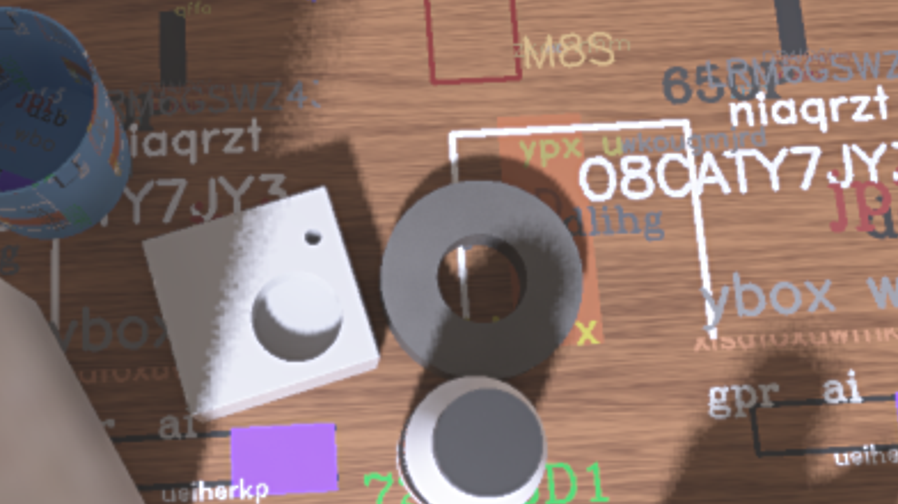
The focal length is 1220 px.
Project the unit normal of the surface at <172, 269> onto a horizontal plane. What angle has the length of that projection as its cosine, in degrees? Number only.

90

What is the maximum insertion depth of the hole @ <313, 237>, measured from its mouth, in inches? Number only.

0.4

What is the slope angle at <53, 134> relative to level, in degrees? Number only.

0

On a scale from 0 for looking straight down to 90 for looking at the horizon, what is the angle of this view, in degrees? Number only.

12

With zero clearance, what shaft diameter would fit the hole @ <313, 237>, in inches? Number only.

0.2

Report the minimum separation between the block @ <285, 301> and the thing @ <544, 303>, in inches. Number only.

0.3

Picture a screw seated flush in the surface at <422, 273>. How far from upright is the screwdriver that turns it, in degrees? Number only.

0

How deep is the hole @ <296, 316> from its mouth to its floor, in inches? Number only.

0.6

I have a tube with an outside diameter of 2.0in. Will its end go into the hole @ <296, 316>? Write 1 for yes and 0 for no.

0

